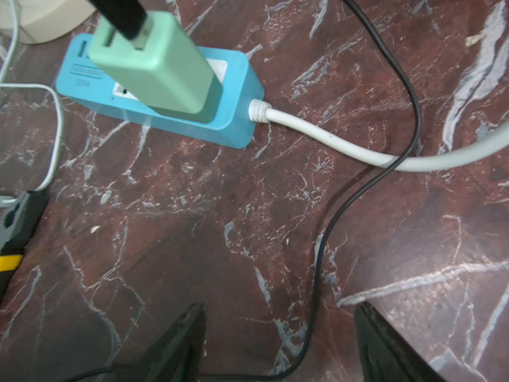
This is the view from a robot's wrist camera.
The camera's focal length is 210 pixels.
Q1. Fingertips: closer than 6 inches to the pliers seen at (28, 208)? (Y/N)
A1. N

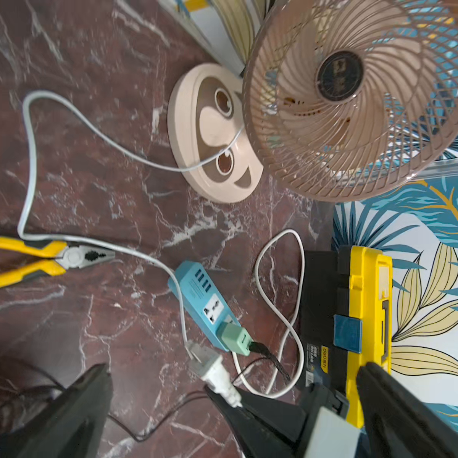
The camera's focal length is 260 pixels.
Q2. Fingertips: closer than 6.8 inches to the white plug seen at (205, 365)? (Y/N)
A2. Y

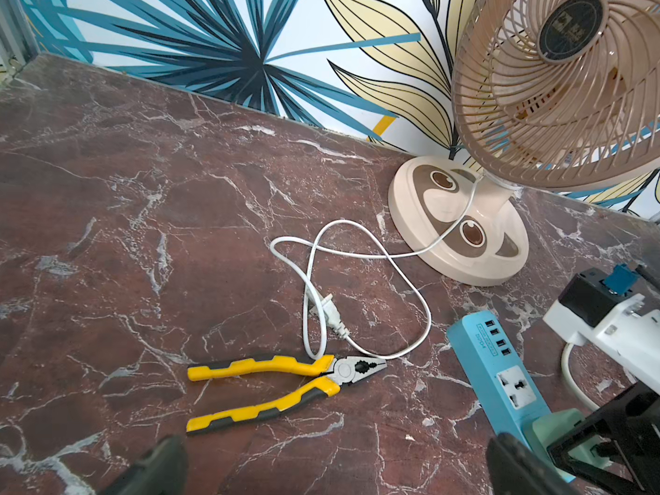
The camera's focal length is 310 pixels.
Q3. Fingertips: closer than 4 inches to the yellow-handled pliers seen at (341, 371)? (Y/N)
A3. N

